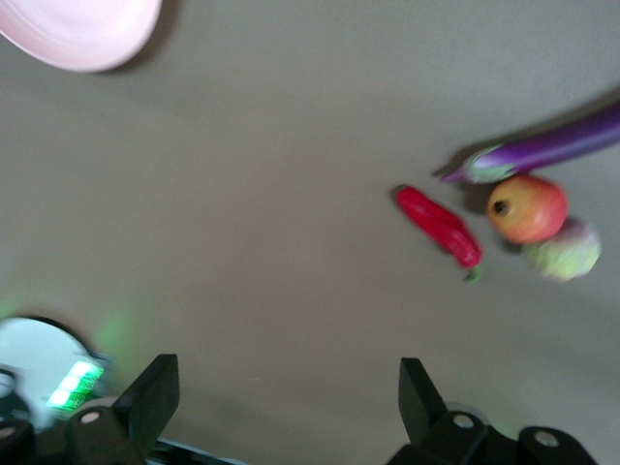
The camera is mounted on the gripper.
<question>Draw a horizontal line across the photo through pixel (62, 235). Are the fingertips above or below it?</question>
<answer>below</answer>
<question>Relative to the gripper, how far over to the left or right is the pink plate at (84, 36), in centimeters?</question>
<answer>left: 22.1 centimeters</answer>
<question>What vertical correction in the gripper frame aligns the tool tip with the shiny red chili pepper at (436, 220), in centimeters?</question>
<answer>up: 5.7 centimeters</answer>
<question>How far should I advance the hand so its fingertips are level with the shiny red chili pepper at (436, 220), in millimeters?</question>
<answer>280 millimeters</answer>
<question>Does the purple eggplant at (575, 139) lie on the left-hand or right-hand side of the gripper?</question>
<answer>right</answer>
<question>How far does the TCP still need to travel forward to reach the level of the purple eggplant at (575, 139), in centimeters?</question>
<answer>23.5 centimeters</answer>
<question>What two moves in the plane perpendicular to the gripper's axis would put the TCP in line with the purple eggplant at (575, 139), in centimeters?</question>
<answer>right: 28.2 centimeters, up: 14.2 centimeters</answer>
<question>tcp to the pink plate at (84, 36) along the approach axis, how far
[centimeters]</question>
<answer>23.4 centimeters</answer>
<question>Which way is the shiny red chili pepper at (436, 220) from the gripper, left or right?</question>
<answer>right</answer>
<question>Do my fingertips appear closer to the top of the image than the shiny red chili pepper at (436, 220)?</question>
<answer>no</answer>
